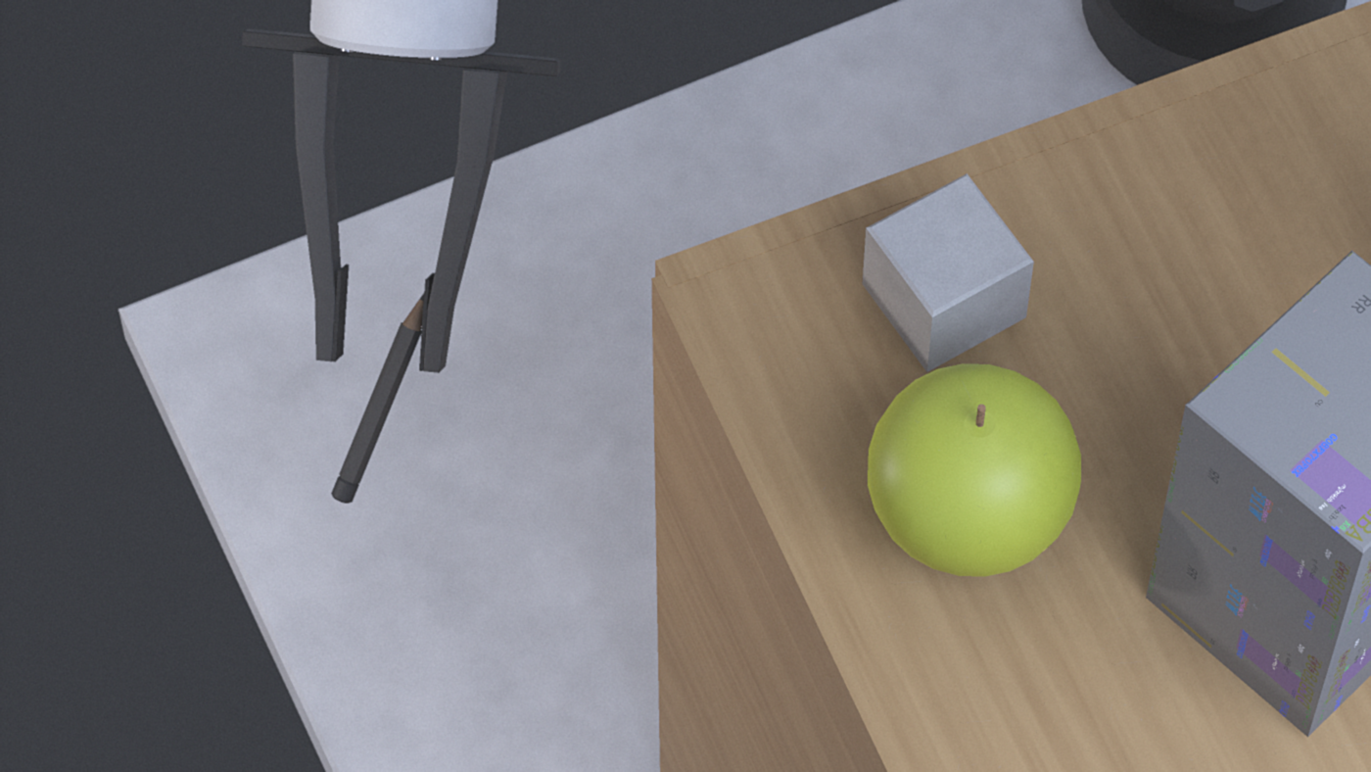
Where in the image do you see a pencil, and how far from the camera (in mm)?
[379,406], 1698 mm

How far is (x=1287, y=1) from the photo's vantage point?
1916 mm

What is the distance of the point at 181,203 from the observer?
2.741 meters

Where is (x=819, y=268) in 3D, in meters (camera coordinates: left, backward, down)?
(-0.043, -1.428, -0.038)

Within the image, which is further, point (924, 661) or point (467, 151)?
point (467, 151)

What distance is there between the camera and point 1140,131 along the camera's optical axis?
1.453 m

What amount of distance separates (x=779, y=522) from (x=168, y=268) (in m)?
1.384

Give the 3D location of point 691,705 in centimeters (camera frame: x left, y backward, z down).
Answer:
(-0.2, -164.6, 11.9)

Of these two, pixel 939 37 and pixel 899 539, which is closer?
pixel 899 539

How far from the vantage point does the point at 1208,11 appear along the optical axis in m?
1.905

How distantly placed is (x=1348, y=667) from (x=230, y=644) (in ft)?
4.450

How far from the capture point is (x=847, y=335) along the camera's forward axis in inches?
55.76

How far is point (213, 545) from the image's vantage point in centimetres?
262.8

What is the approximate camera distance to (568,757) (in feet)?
5.855

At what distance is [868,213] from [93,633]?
1249mm

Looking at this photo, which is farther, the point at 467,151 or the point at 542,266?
the point at 542,266

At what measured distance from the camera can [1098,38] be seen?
6.353ft

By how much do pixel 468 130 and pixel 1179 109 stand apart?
0.323 m
